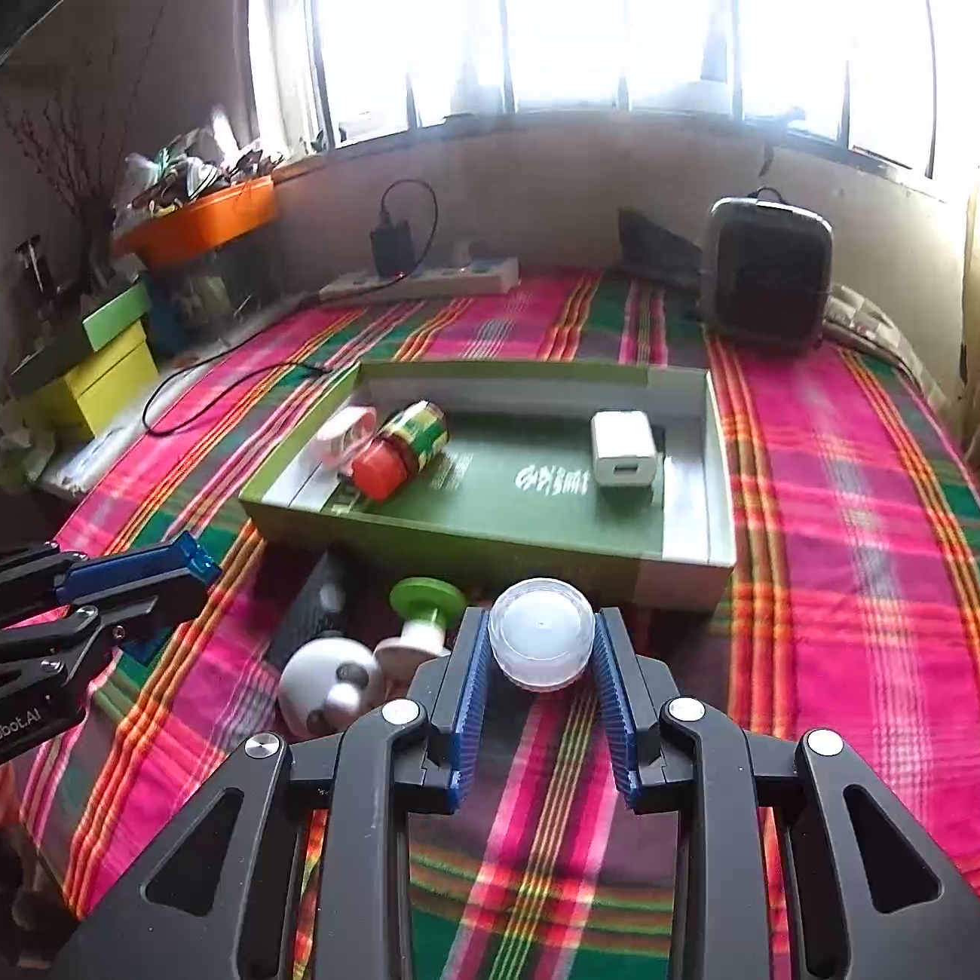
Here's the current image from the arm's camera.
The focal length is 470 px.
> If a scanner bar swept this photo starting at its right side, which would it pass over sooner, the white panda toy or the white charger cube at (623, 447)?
the white charger cube
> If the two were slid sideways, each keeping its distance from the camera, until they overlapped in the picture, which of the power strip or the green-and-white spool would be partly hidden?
the power strip
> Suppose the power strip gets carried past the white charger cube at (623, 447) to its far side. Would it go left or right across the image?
right
